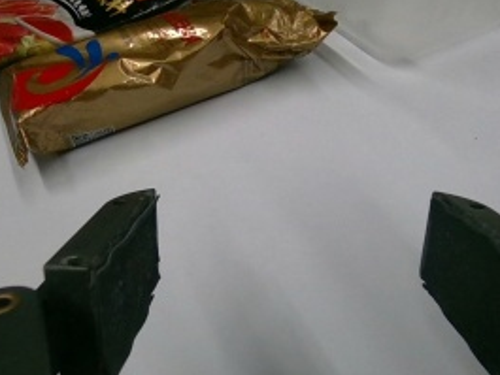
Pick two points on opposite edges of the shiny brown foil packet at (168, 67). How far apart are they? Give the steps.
Physical size ≈ 4.8 cm
Edges: (151, 19), (182, 107)
Size in the image = sqrt((182 - 151)^2 + (107 - 19)^2) = 93 px
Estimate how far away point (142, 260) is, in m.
0.08
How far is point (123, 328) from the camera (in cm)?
7.6
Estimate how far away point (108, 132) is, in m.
0.21
